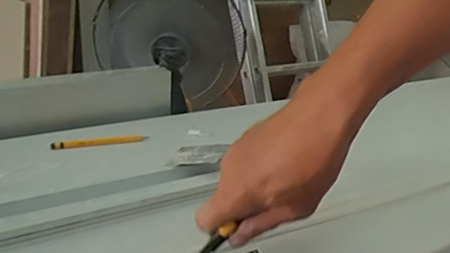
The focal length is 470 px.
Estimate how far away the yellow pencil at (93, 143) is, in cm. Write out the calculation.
Opposite edges: (50, 146), (147, 137)
True size across the view ≈ 12.2 cm
Size in the image = √((147 - 50)² + (146 - 137)²) = 97 px
Distance from the camera = focal length × true size / size in the image = 470 × 12.2 / 97 = 59.1 cm
